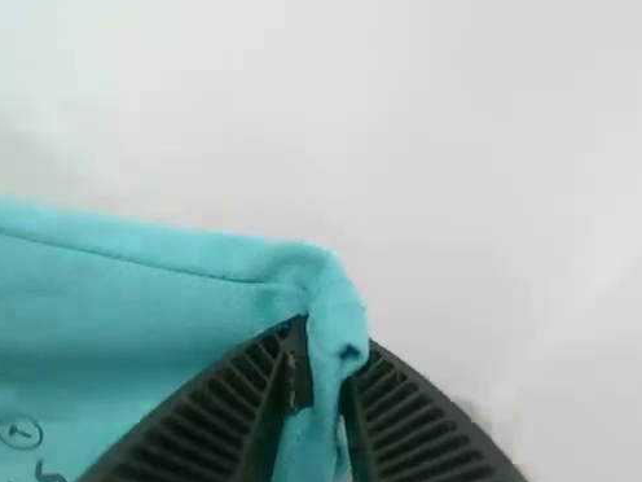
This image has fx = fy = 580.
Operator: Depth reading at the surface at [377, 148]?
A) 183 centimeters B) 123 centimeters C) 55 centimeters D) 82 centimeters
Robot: C)
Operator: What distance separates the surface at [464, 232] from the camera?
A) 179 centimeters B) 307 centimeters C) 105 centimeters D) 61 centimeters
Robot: D)
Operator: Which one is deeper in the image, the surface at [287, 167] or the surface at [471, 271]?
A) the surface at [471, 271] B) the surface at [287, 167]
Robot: A)
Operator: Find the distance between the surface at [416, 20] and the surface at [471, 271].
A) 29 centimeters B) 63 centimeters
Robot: A)
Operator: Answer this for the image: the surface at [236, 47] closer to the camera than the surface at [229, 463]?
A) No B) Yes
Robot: A)
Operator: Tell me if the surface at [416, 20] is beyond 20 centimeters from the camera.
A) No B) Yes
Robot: B)
